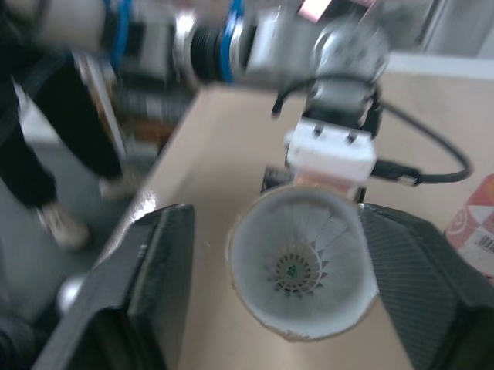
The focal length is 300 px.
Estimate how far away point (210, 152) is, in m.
0.408
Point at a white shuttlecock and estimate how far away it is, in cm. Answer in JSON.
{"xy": [285, 233], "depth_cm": 16.6}
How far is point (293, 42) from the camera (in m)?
0.240
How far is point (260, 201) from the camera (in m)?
0.153
